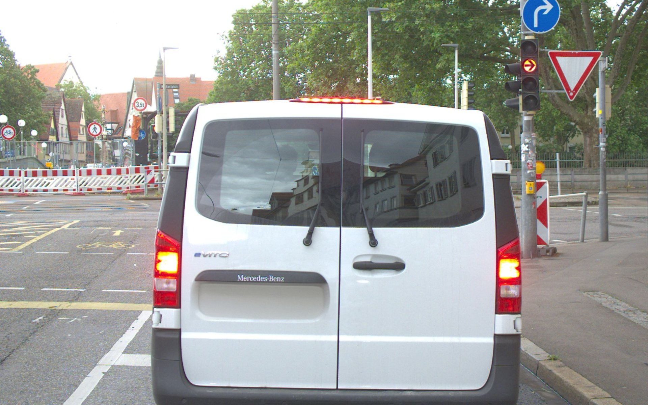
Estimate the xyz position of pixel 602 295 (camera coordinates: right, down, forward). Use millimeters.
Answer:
(3230, 1106, 13311)

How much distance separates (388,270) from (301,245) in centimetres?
42

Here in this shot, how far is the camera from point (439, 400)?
5471 millimetres

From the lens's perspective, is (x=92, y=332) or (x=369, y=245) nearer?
(x=369, y=245)

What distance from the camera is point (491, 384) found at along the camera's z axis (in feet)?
18.0

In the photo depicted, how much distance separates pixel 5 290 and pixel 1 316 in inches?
79.6

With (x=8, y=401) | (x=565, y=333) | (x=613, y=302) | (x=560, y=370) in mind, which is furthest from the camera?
(x=613, y=302)

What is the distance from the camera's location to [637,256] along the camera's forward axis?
690 inches

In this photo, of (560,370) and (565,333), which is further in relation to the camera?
(565,333)

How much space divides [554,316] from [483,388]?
19.4 feet

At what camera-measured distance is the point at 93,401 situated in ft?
25.0

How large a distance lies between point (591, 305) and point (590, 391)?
4.69 metres

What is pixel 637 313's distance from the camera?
11.9 meters

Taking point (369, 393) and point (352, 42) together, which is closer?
point (369, 393)

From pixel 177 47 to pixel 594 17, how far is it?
1895cm

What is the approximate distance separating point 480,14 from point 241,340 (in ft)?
125

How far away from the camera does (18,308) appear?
11.8 meters

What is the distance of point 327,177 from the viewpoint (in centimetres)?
540

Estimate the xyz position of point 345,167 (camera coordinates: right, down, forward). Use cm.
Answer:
(11, -14, 537)

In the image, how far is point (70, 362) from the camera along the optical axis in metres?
9.02

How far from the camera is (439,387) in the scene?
17.9 ft

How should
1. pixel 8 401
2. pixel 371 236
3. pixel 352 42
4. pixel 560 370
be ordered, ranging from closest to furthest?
1. pixel 371 236
2. pixel 8 401
3. pixel 560 370
4. pixel 352 42

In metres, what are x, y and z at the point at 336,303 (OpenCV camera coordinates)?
(0.07, 0.49, 5.44)
